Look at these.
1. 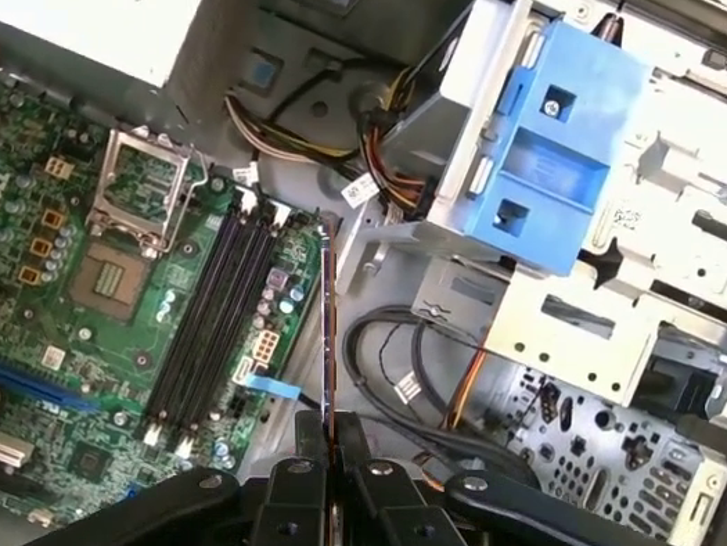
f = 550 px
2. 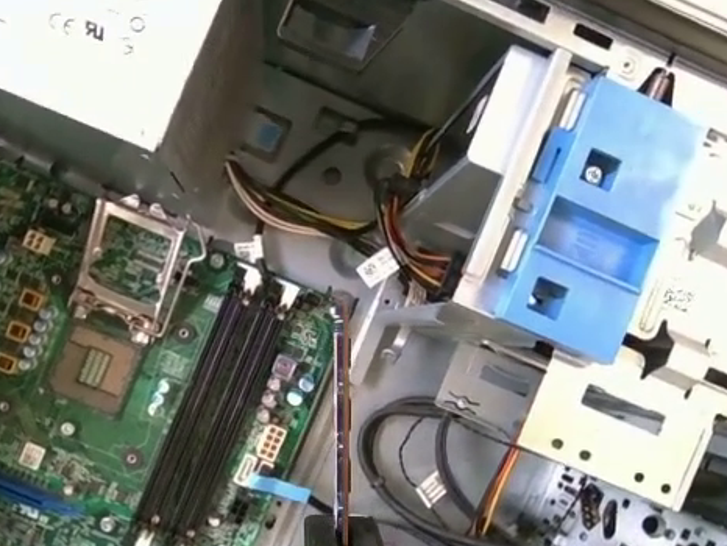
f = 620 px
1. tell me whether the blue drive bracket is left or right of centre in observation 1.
right
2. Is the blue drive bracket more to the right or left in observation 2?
right
